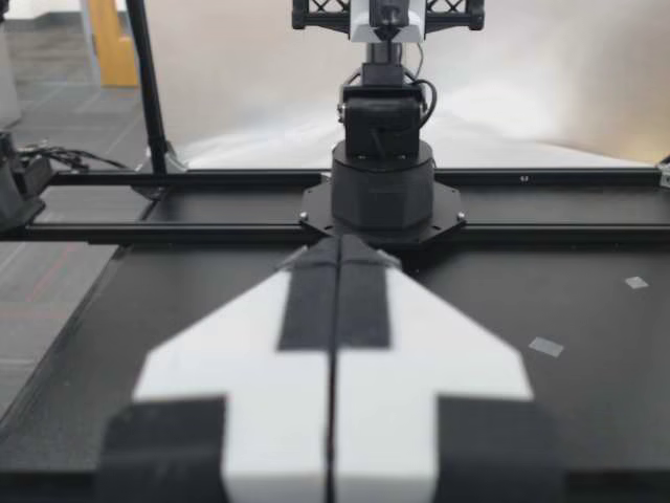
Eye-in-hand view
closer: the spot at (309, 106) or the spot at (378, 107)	the spot at (378, 107)
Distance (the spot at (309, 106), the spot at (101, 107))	133.9in
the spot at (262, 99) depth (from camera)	40.4in
